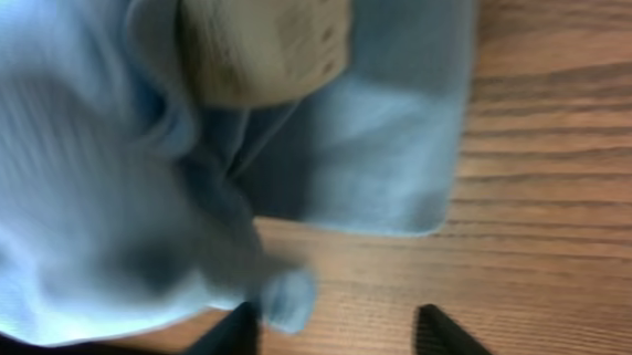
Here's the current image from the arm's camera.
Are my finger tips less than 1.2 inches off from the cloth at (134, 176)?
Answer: no
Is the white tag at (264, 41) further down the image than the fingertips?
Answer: no
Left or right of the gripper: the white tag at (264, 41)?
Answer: left
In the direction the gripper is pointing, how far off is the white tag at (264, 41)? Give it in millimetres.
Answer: about 15 millimetres
